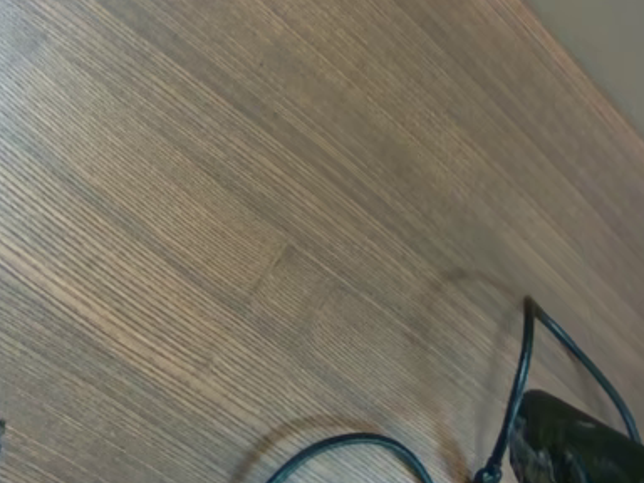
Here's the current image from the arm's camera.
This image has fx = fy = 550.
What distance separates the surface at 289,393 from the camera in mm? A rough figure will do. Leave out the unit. 296
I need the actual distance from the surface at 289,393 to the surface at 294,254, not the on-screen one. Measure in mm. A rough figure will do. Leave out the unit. 76
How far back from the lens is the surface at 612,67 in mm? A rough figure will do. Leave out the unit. 455
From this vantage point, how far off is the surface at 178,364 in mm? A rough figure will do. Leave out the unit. 267
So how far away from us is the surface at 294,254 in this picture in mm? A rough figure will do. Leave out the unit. 307
